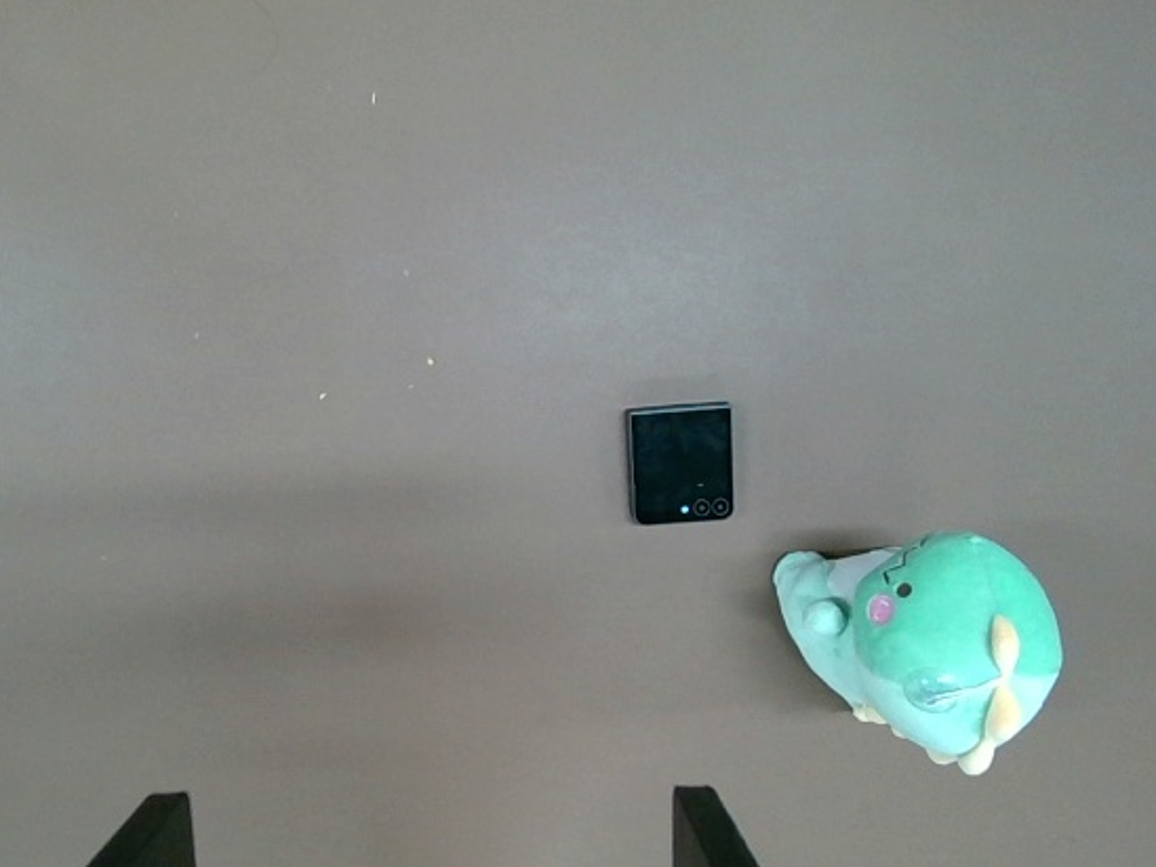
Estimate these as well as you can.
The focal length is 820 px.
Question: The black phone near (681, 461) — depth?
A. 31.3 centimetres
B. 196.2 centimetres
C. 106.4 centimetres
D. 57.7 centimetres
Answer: D

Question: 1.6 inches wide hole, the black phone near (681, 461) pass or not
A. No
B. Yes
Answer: A

